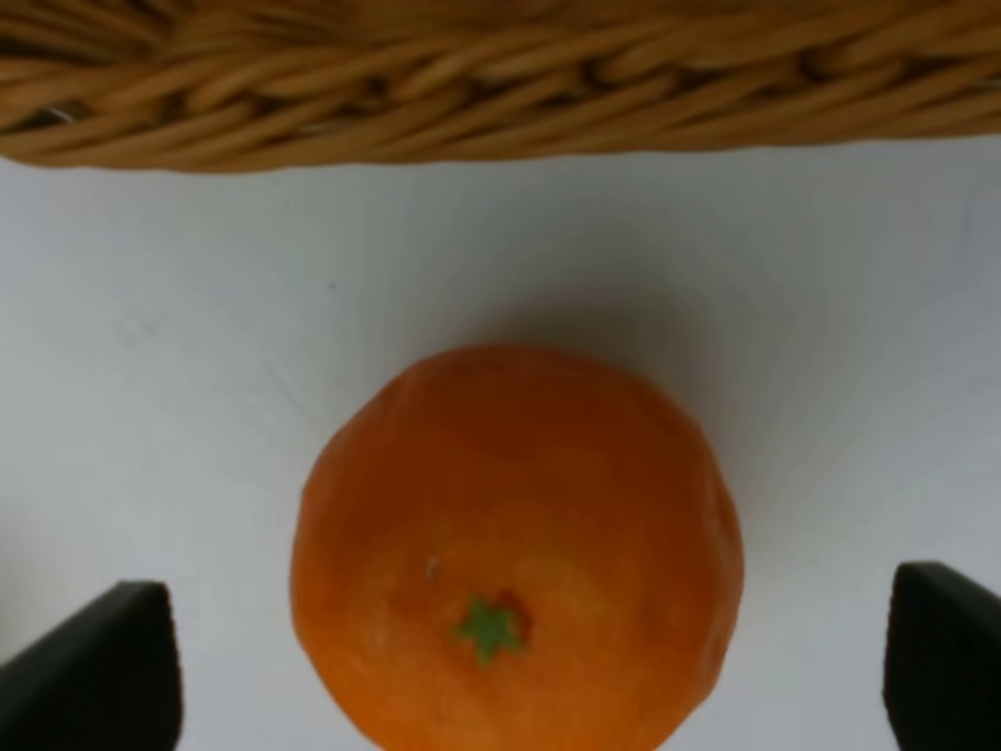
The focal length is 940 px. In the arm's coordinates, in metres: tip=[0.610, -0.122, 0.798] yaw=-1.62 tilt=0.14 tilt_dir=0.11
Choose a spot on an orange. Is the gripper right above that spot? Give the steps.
Orange: pixel (515, 549)
Where the gripper would land: (533, 566)
Offset right in the image ≈ -0.002 m
Offset up in the image ≈ 0.002 m
Image right, in the arm's axes = (cos(yaw), sin(yaw)) = (cos(-1.62), sin(-1.62)) = (-0.049, -0.999)
Image up, in the arm's axes = (-sin(yaw), cos(yaw)) = (0.999, -0.049)
Move = offset right × image right + offset up × image up = -0.002 × (-0.049, -0.999) + 0.002 × (0.999, -0.049) = (0.002, 0.002) m
Target = tip + move = (0.610, -0.122) + (0.002, 0.002) = (0.612, -0.120) m
Distance to move = √(0.002² + 0.002²) = 0.003 m
Lined up (within 0.02 m)? 0.003 < 0.02, so yes
